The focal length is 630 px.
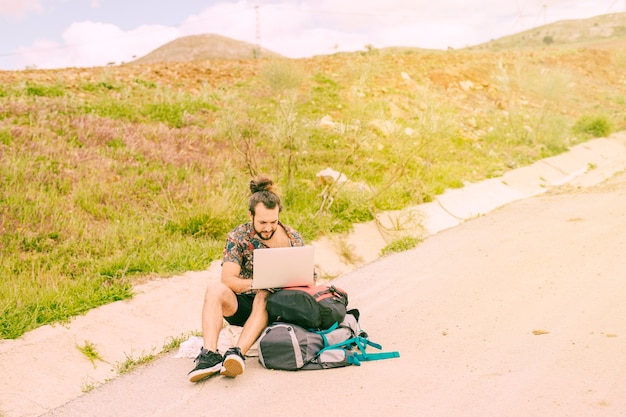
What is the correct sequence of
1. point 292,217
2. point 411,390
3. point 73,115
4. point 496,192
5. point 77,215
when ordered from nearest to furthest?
point 411,390
point 77,215
point 292,217
point 73,115
point 496,192

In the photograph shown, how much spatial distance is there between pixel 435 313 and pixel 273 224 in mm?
1834

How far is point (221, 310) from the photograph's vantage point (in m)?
4.92

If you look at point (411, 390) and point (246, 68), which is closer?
point (411, 390)

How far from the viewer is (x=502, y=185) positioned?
41.7 feet

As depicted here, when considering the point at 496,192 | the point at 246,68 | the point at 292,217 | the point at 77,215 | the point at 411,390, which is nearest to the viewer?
the point at 411,390

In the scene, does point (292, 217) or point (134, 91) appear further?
point (134, 91)

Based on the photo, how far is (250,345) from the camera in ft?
15.6

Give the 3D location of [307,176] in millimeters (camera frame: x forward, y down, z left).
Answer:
(10266, -521, 90)

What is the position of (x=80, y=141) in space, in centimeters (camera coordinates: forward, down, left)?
(923, -98, 341)

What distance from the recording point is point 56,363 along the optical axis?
4699mm

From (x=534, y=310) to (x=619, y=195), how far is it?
263 inches

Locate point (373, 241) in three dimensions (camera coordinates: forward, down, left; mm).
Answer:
(8891, 465, -853)

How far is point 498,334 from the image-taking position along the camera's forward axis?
5117mm

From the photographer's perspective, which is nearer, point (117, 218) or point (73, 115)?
point (117, 218)

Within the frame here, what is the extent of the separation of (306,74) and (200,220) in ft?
26.9

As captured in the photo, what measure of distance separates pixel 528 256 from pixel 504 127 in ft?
32.5

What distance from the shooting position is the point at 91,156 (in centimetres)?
877

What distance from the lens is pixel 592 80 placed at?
87.8 ft

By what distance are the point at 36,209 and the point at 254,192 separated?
3094mm

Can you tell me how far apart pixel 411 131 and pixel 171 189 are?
6482 millimetres

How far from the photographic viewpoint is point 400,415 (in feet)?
12.6

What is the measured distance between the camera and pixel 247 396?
4234 millimetres
